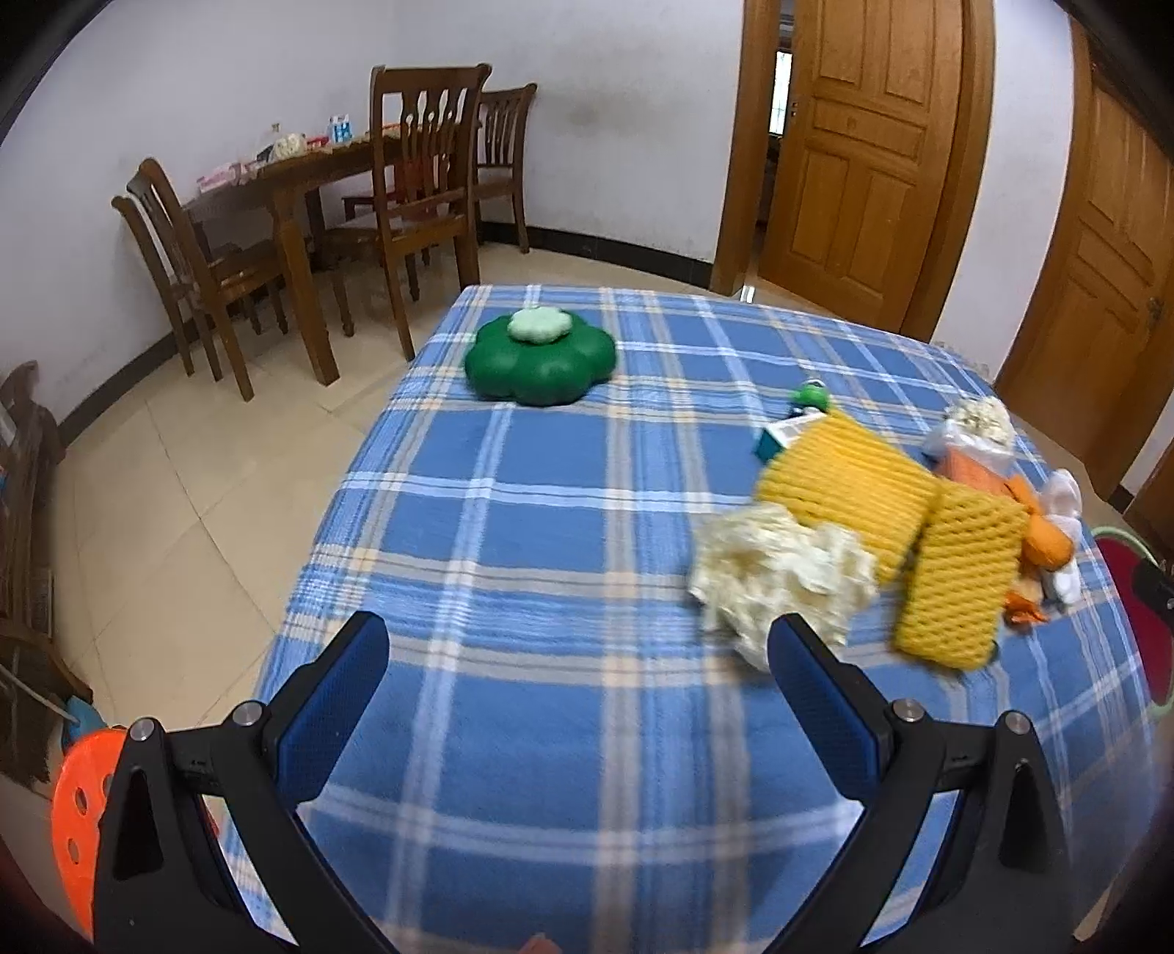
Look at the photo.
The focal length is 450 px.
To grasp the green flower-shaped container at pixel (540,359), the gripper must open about 3.6 inches.
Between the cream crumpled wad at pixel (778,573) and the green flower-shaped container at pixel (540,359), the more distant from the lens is the green flower-shaped container.
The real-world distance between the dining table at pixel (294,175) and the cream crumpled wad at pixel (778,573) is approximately 52.6 inches.
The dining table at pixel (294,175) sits 31.0 inches from the camera.
